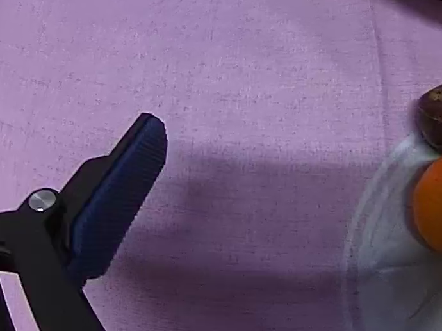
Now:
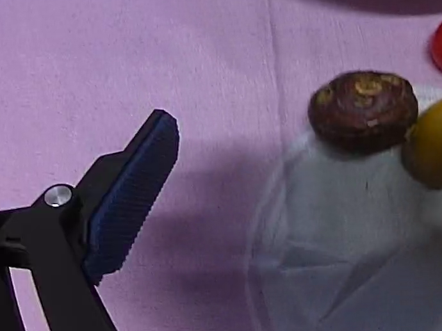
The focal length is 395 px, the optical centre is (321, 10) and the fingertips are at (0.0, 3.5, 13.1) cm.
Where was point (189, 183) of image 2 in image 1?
[288, 180]
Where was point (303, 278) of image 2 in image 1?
[396, 278]
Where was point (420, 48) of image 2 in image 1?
out of view
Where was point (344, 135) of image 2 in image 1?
out of view
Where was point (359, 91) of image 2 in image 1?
out of view
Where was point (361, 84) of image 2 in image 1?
out of view
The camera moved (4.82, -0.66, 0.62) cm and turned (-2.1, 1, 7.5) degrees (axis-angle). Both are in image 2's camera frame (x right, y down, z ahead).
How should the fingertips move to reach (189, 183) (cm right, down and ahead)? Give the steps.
In image 1: (288, 180)
Lens distortion: too large to triangulate
Estimated depth: about 14.4 cm
Right of the camera: about -5.4 cm
Down from the camera: about 7.1 cm
From the fingertips = (right, down, depth) - fingertips = (-5.4, 7.1, 14.4) - (0.0, 3.5, 13.1) = (-5.4, 3.6, 1.3) cm
If I closed now, would that point be between the fingertips? no
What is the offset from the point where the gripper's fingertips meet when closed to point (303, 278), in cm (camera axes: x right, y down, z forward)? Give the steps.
In image 1: (396, 278)
Lens distortion: too large to triangulate
Estimated depth: about 12.6 cm
Right of the camera: about -0.7 cm
Down from the camera: about 10.3 cm
From the fingertips = (right, down, depth) - fingertips = (-0.7, 10.3, 12.6) - (0.0, 3.5, 13.1) = (-0.7, 6.8, -0.5) cm
If I closed now, would that point be between the fingertips? no
